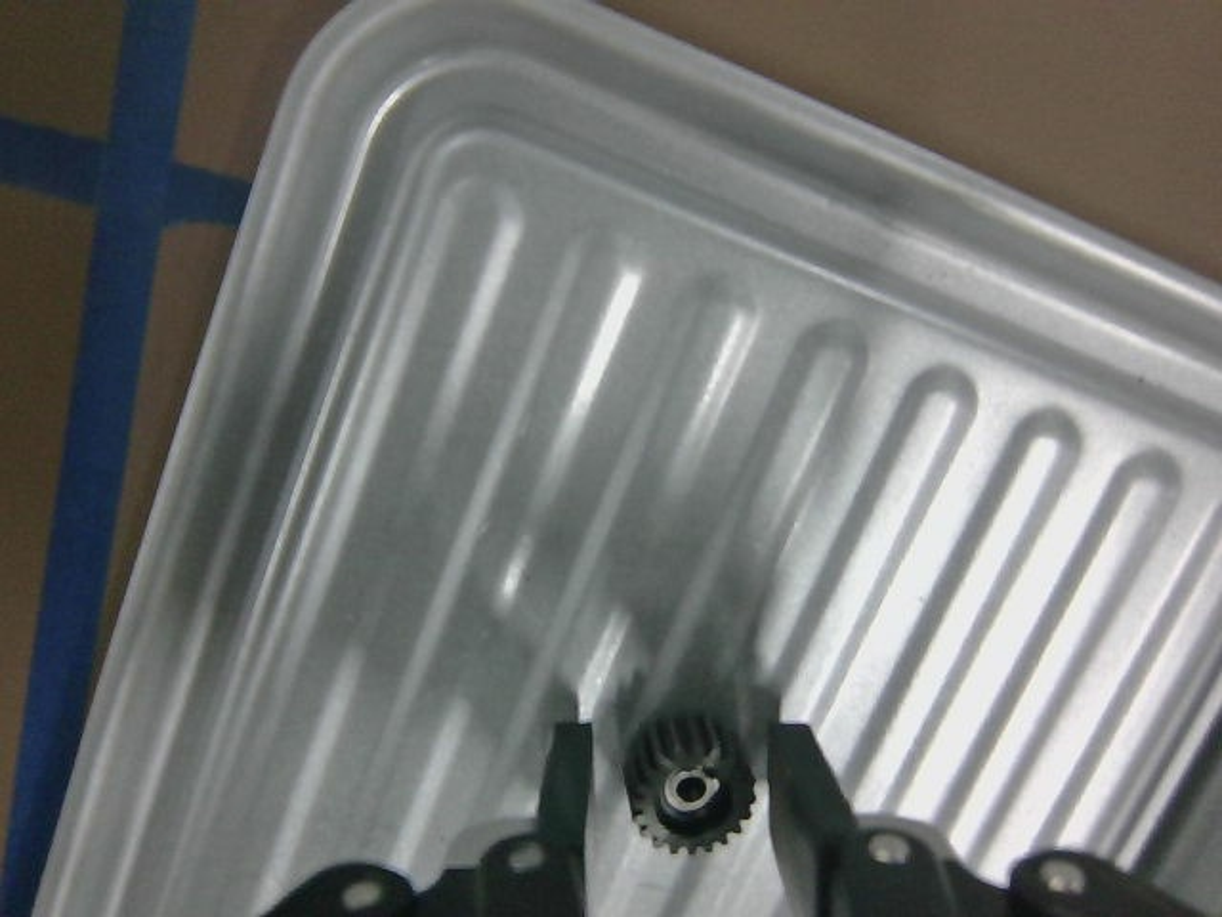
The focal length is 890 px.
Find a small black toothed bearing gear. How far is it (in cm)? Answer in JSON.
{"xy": [690, 782], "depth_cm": 15.4}
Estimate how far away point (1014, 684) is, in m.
0.16
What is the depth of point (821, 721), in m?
0.16
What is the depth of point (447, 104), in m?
0.14
